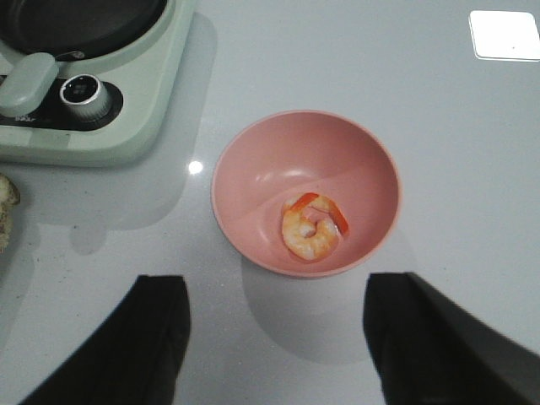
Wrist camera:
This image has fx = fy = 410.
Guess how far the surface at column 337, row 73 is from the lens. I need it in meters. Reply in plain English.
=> Roughly 0.420 m.
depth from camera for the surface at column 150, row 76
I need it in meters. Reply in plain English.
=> Estimated at 0.349 m.
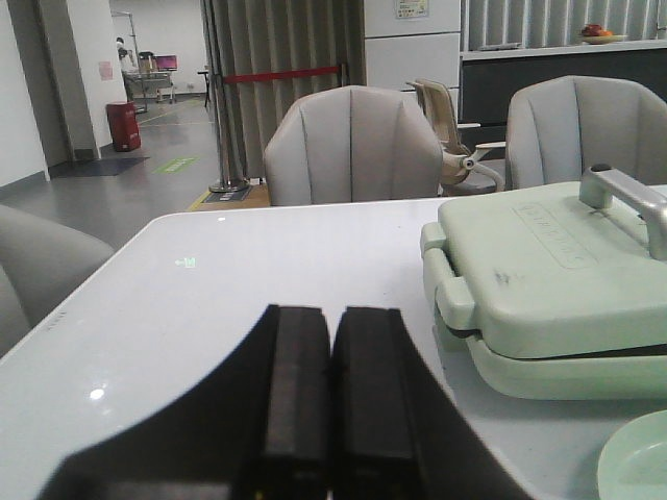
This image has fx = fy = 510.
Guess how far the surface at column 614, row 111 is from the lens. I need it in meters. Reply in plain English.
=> Roughly 1.292 m.
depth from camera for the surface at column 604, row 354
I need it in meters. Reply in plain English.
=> Estimated at 0.346 m.
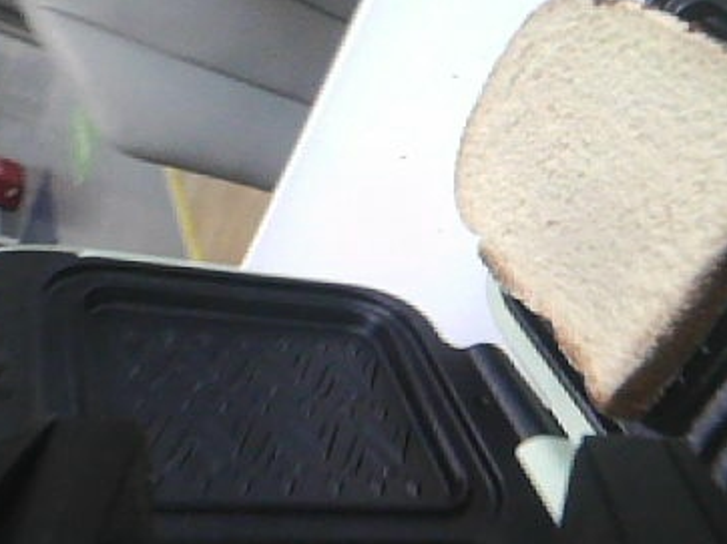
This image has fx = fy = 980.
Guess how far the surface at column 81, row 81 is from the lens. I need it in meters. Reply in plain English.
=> Roughly 1.137 m.
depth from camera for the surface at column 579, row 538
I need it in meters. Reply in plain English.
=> Estimated at 0.106 m.
